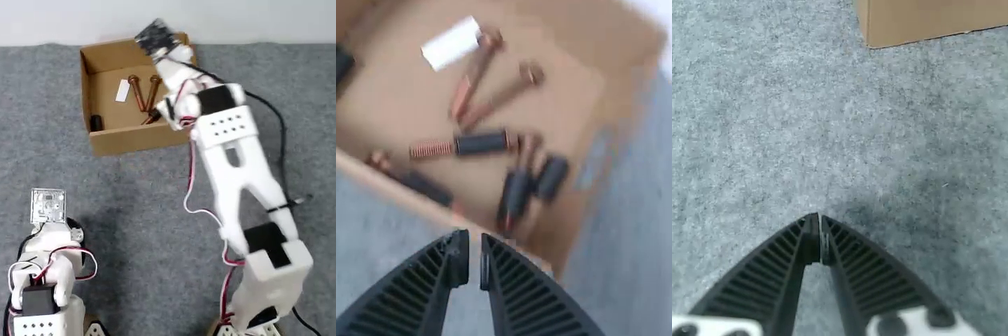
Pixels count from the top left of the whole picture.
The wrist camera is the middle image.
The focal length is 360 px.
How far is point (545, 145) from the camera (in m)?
0.277
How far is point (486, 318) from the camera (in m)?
0.247
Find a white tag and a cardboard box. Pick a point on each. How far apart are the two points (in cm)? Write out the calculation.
White tag: at (450, 44), depth ~ 26.9 cm
Cardboard box: at (386, 110), depth ~ 25.0 cm
Gap across the image ~ 6.7 cm
Depth gap = 26.9 - 25.0 = 1.9 cm
Total distance = sqrt(gap across the image**2 + depth gap**2) = sqrt(6.7**2 + 1.9**2) = 7.0 cm
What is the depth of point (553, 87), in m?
0.287
